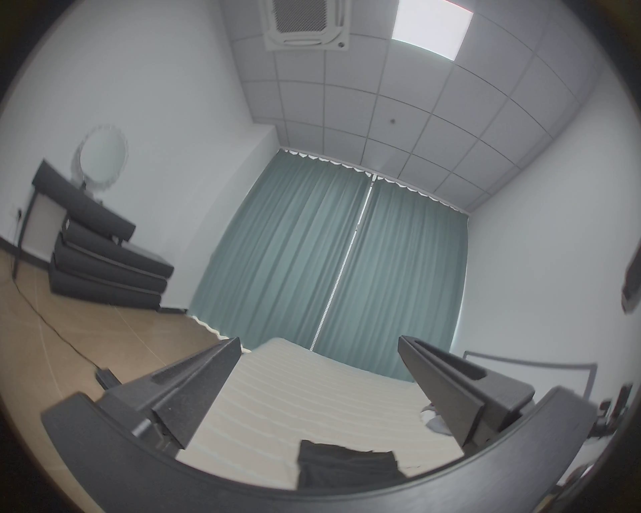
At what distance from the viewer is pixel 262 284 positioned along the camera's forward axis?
2.000m

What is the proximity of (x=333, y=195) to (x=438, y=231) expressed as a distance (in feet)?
5.200

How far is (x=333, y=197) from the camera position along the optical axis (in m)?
2.319

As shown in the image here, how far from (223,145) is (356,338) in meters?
2.883

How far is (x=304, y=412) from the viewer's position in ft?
1.723

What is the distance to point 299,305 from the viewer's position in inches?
75.99

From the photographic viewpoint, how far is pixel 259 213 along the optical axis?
7.404ft

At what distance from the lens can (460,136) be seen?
1286 millimetres

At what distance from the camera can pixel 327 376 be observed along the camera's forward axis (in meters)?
1.001

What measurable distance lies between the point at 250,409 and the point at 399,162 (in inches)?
107.84

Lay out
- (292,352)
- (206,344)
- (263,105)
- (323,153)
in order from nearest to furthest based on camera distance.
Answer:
(292,352)
(206,344)
(263,105)
(323,153)

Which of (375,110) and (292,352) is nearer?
(292,352)

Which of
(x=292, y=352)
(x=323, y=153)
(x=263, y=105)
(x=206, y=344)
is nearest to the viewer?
(x=292, y=352)

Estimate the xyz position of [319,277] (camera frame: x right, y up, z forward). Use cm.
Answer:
(-0.5, -23.5, 201.9)

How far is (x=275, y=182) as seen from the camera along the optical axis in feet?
7.885

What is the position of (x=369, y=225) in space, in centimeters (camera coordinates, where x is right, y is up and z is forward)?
(63.9, 41.5, 218.7)

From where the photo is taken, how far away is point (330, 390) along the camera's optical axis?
807mm

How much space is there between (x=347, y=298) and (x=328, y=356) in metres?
0.694

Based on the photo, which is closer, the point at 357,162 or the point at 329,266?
the point at 329,266

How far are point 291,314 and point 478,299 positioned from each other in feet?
7.332

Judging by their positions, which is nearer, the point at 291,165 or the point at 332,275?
the point at 332,275

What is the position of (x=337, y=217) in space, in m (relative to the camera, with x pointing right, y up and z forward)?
(0.225, 0.521, 2.228)

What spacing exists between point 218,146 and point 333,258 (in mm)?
2039
